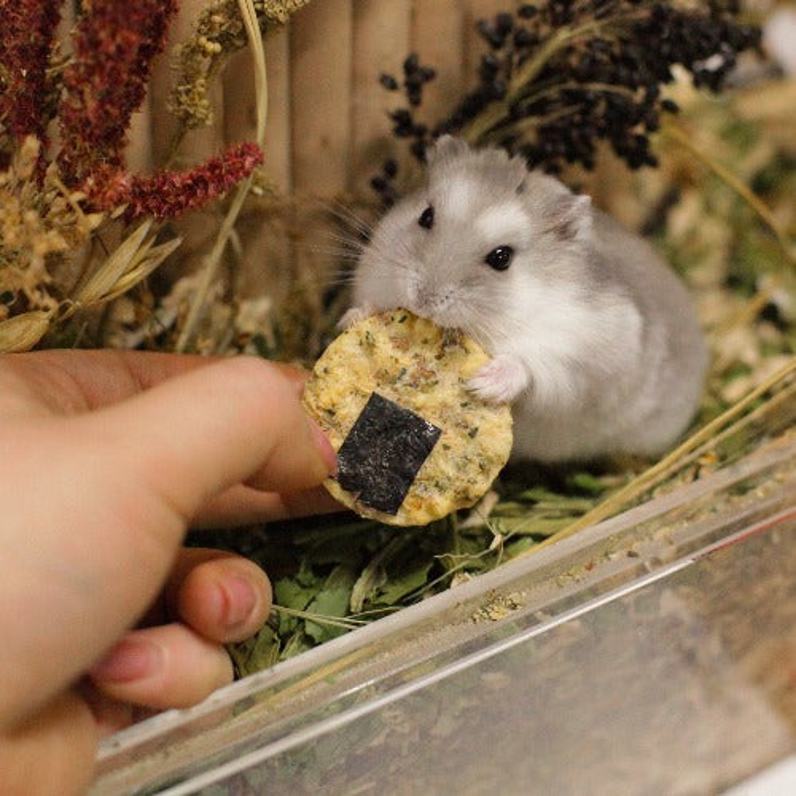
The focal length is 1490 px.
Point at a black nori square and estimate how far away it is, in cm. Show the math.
Position in the image: (384, 454)
Opposite edges: (365, 503), (403, 408)
Size in the image = √((403 − 365)² + (503 − 408)²) = 102 px
Actual size ≈ 1.8 cm
Distance = focal length × actual size / size in the image = 1490 × 1.8 / 102 = 26.3 cm
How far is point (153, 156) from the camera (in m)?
0.30
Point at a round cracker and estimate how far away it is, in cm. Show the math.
Position in the image: (419, 390)
Opposite edges: (351, 327), (481, 495)
Size in the image = √((481 − 351)² + (495 − 327)²) = 212 px
Actual size ≈ 3.8 cm
Distance = focal length × actual size / size in the image = 1490 × 3.8 / 212 = 26.7 cm
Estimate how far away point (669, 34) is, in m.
0.31
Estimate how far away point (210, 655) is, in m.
0.24
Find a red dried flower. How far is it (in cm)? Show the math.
Position in the image: (172, 185)
Opposite edges: (91, 201), (261, 161)
Size in the image = √((261 − 91)² + (201 − 161)²) = 175 px
Actual size ≈ 3.0 cm
Distance = focal length × actual size / size in the image = 1490 × 3.0 / 175 = 25.5 cm
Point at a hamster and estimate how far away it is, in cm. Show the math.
Position in the image: (542, 304)
Opposite edges: (408, 196), (688, 422)
Size in the image = √((688 − 408)² + (422 − 196)²) = 360 px
Actual size ≈ 6.9 cm
Distance = focal length × actual size / size in the image = 1490 × 6.9 / 360 = 28.6 cm
